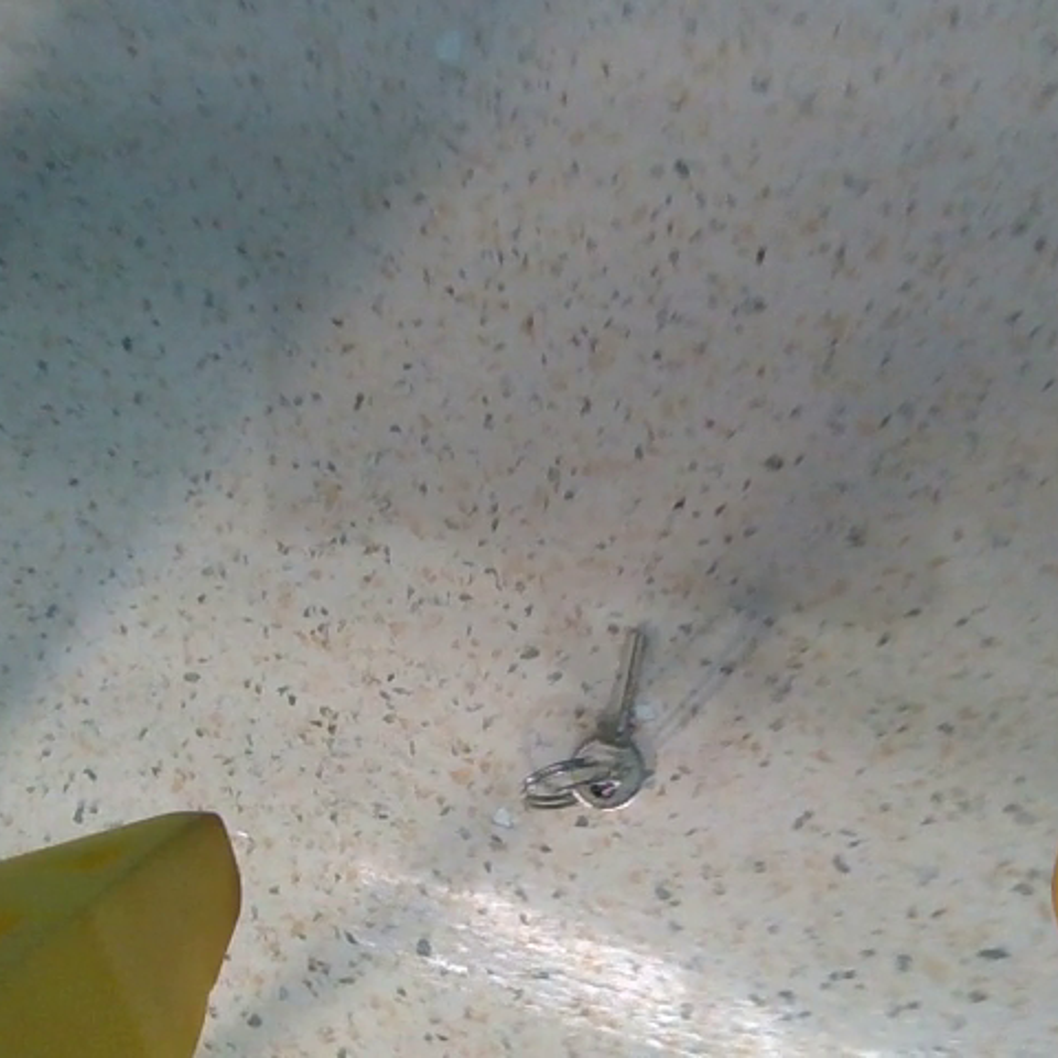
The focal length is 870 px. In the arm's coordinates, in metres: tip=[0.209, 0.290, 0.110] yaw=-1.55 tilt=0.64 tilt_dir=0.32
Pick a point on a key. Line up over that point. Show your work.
Key: at (611, 746)
Going straight down, the gripper lands at: (738, 760)
Gap right in the image ≈ -0.027 m
Gap up in the image ≈ 0.003 m
Image right, in the arm's axes = (cos(yaw), sin(yaw)) = (cos(-1.55), sin(-1.55)) = (0.021, -1.000)
Image up, in the arm's axes = (-sin(yaw), cos(yaw)) = (1.000, 0.021)
Move = gap right * image right + gap up * image up = -0.027 * (0.021, -1.000) + 0.003 * (1.000, 0.021) = (0.002, 0.027) m
Goal = tip + move = (0.209, 0.290) + (0.002, 0.027) = (0.211, 0.317) m
Distance to move = sqrt(0.002^2 + 0.027^2) = 0.027 m
Lined up before moving (within 0.02 m)? 0.027 >= 0.02, so no
